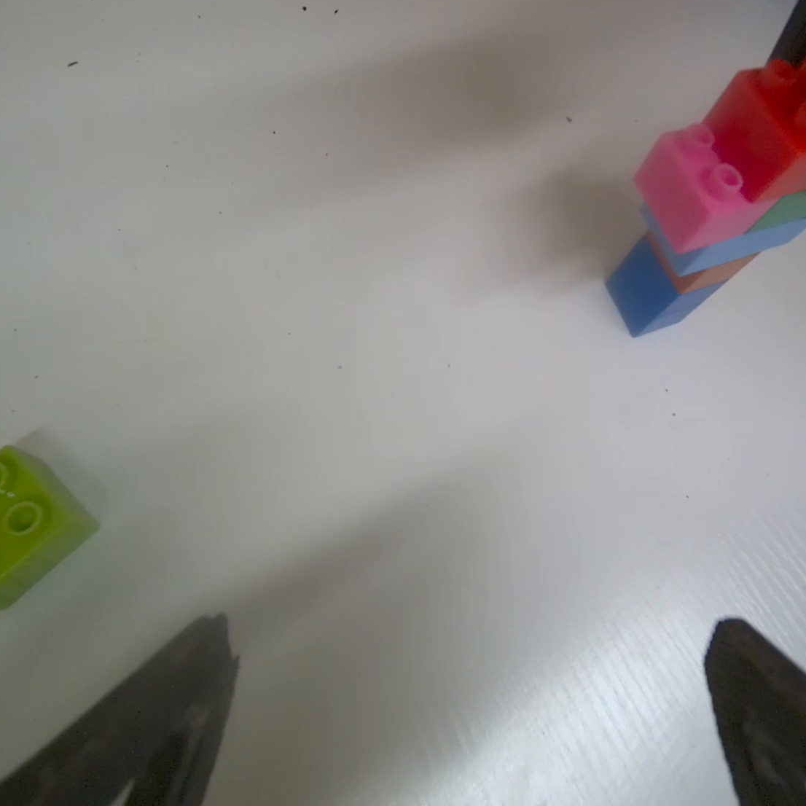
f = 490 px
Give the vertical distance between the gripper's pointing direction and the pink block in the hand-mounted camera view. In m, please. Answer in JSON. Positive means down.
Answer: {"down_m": -0.065}
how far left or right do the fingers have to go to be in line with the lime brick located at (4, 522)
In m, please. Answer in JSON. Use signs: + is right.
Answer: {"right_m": -0.136}
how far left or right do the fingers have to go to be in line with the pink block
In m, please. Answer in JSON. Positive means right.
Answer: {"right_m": 0.072}
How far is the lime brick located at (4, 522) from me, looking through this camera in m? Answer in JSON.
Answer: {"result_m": 0.142}
